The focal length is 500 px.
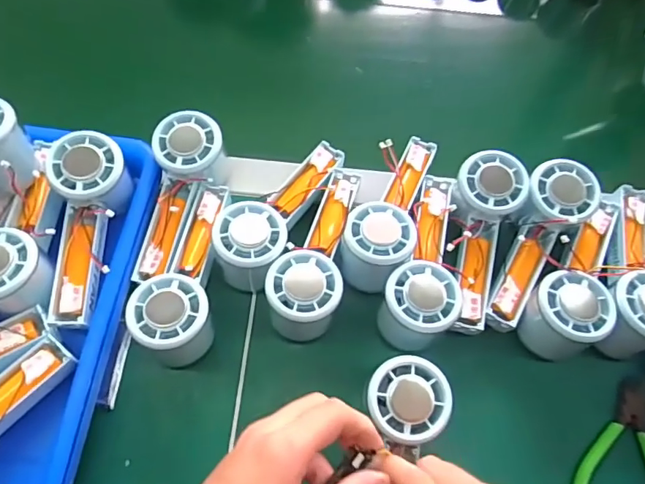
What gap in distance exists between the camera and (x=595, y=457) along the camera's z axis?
0.388 m

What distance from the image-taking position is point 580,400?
0.410 meters

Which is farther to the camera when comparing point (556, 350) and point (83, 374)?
point (556, 350)

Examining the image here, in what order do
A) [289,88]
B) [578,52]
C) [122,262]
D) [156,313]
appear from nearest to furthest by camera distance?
[156,313], [122,262], [578,52], [289,88]

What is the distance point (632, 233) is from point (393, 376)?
0.812 feet

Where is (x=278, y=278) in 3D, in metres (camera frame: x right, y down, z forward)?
(-0.033, 0.028, 0.379)

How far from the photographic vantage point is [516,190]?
41.8 centimetres

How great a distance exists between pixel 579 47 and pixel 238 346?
672 mm

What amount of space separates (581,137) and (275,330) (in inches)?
18.03

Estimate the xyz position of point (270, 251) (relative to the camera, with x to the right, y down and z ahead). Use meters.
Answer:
(-0.040, 0.008, 0.388)

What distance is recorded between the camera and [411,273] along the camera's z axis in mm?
386

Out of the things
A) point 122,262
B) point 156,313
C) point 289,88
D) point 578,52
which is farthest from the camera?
point 289,88

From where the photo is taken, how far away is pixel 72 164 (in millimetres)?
391

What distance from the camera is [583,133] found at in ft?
2.016

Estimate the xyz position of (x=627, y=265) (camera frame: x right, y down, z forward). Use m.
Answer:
(0.256, 0.020, 0.419)

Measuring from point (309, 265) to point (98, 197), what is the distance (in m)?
0.178

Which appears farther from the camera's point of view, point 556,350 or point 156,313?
point 556,350

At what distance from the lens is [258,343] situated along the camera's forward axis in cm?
41.6

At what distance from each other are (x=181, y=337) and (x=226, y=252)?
0.071m

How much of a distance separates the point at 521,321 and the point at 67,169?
1.258 ft

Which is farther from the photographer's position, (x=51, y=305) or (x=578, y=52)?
(x=578, y=52)

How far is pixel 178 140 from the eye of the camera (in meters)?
0.423

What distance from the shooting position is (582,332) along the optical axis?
0.371 meters
